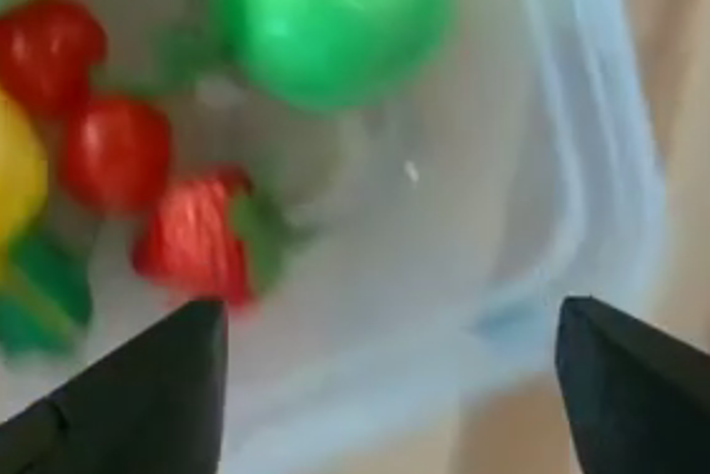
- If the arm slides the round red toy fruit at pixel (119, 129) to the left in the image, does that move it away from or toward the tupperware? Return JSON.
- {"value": "away from"}
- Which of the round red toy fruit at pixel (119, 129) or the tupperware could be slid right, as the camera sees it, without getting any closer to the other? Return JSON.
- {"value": "the tupperware"}
